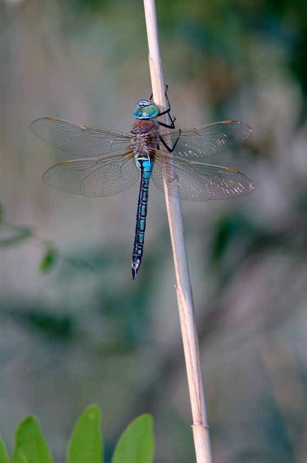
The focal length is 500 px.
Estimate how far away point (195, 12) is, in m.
0.262
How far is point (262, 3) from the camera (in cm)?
25.0
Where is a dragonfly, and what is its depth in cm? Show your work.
Pixel: (144, 158)
Endpoints: (32, 130), (251, 182)
Apparent size = sqrt((251 - 32)**2 + (182 - 130)**2) = 225 px
True size ~ 8.7 cm
Distance = focal length * true size / apparent size = 500 * 8.7 / 225 = 19.3 cm
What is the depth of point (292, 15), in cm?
24.7
